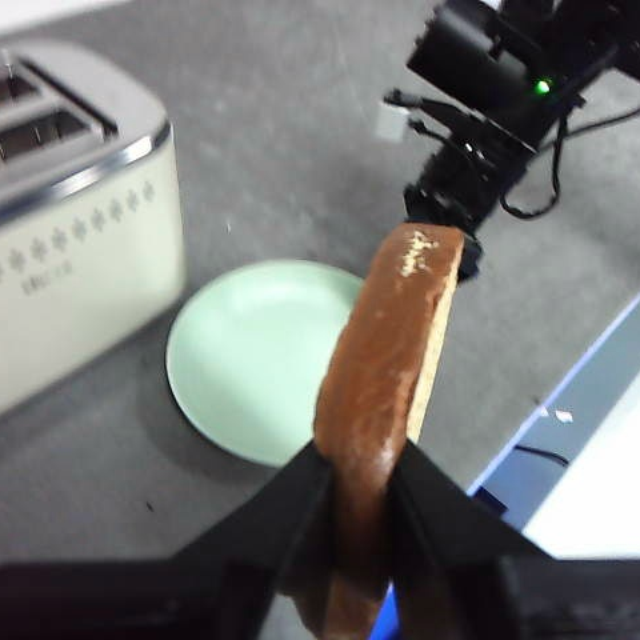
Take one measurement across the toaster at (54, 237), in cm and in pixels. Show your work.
Physical size: about 23.8 cm
Opposite edges: (54, 42), (54, 382)
Size in pixels = 382 - 42 = 340 px
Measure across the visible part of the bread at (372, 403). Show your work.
Physical size: about 7.1 cm
Opposite edges: (336, 561), (413, 224)
Size in pixels = sqrt((413 - 336)^2 + (561 - 224)^2) = 346 px
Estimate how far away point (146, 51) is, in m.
0.743
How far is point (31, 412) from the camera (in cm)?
44.7
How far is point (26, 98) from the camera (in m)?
0.401
